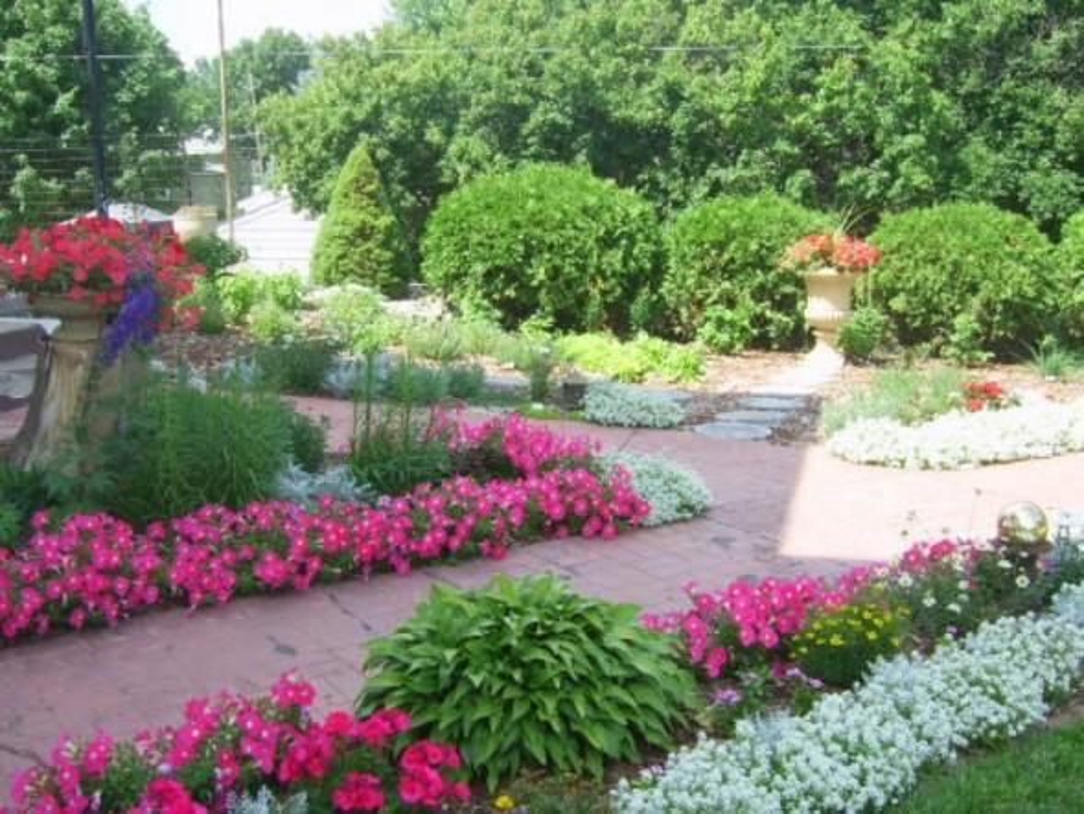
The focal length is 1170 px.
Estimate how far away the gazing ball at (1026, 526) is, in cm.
407.4
